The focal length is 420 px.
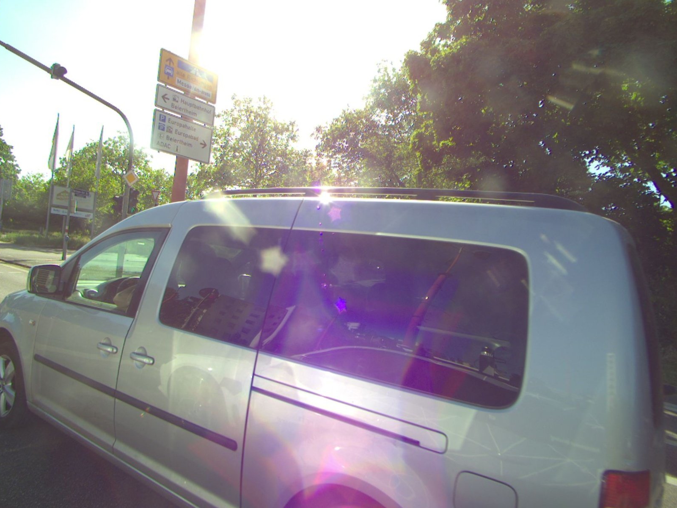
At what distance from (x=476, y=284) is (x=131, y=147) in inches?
1746

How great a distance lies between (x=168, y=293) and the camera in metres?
3.05

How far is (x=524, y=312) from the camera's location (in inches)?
55.1

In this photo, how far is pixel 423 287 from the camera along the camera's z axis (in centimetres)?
157

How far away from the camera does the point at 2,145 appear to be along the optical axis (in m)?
53.9

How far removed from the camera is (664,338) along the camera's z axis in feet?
3.72

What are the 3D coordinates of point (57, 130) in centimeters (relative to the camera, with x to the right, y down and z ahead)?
(-2232, -943, 3254)

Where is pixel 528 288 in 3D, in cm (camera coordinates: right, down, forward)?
(61, 11, 137)

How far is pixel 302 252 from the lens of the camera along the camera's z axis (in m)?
1.90

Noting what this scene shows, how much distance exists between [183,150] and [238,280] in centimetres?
1196

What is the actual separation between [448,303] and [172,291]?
7.19 ft

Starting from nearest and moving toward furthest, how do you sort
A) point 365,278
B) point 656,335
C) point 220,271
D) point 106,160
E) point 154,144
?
1. point 656,335
2. point 365,278
3. point 220,271
4. point 154,144
5. point 106,160

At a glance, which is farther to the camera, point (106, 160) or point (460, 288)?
point (106, 160)

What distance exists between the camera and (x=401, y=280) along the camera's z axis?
5.21ft

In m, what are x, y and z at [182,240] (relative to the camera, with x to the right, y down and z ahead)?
(-0.86, -0.07, 2.27)

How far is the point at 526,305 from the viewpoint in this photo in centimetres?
140

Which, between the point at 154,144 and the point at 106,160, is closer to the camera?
the point at 154,144

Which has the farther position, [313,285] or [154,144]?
[154,144]

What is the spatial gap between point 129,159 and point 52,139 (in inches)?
260

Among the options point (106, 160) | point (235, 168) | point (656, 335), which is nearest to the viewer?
point (656, 335)

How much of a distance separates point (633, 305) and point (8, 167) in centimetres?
7302

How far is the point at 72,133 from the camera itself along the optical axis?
35.4 m

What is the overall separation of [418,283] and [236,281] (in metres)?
1.03
